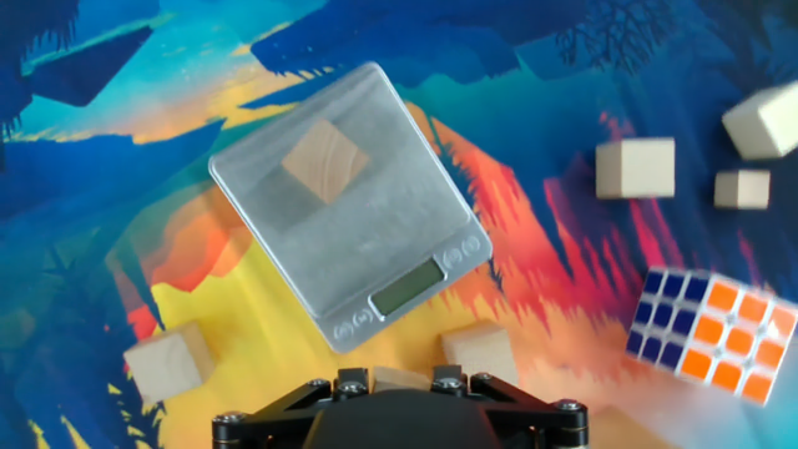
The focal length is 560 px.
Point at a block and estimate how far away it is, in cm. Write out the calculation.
Pixel: (713, 324)
Endpoints: (694, 381), (728, 278)
Apparent size = sqrt((728 - 694)^2 + (381 - 278)^2) = 108 px
Real size ≈ 5.5 cm
Depth = focal length * real size / apparent size = 560 * 5.5 / 108 = 28.5 cm
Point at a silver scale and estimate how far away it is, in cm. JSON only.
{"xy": [333, 180], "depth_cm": 26.6}
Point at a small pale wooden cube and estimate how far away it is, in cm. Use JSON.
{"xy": [478, 348], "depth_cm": 29.9}
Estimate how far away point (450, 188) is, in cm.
30.8
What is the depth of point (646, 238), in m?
0.338
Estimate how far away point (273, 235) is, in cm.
29.6
